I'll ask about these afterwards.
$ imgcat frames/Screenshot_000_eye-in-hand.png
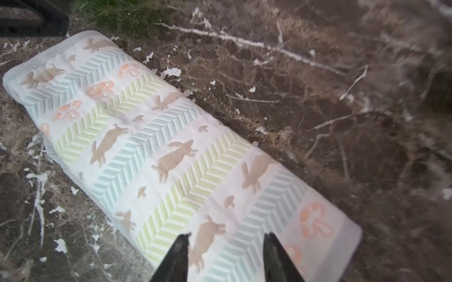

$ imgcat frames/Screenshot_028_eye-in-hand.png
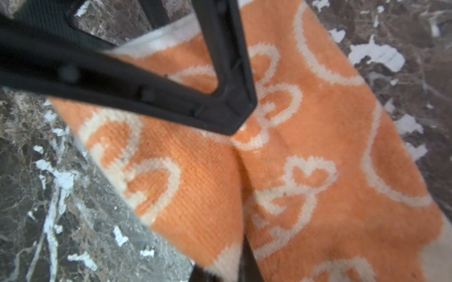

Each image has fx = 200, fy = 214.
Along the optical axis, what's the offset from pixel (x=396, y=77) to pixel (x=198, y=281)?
-4.5 centimeters
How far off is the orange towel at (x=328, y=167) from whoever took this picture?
10.0 centimeters
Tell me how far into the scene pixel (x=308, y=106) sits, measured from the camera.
10.2 centimeters
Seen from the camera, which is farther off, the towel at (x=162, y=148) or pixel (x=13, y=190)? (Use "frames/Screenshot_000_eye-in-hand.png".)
pixel (x=13, y=190)
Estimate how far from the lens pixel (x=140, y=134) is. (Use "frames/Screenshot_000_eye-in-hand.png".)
19.9 centimeters
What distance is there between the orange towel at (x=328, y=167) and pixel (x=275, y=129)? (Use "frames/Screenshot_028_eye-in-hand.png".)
3.1 centimeters
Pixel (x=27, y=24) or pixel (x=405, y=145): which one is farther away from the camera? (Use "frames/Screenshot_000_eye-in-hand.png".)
pixel (x=405, y=145)
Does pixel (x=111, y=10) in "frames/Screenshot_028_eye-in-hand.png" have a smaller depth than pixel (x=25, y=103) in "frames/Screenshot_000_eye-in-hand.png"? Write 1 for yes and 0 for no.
1
